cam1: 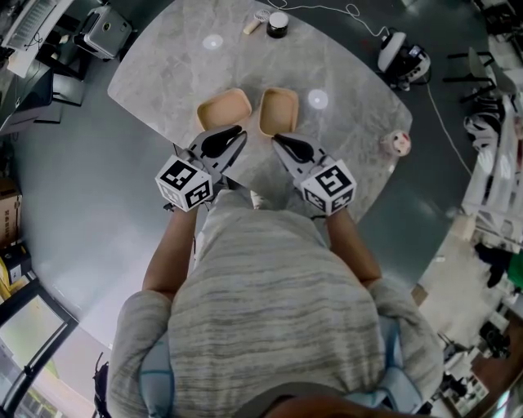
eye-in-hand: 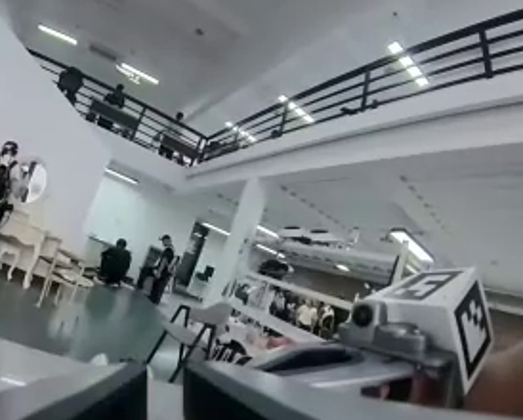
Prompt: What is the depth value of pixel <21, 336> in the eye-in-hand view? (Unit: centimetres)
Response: ~163 cm

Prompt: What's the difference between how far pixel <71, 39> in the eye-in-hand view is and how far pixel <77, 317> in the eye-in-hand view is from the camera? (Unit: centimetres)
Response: ~199 cm

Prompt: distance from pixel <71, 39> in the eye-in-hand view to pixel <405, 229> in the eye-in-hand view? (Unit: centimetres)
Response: ~691 cm

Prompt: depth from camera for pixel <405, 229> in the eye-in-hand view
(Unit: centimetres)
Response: ~392 cm

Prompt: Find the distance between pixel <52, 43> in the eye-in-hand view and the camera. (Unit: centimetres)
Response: ~445 cm

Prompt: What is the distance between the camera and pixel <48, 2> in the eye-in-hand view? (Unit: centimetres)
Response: ~418 cm

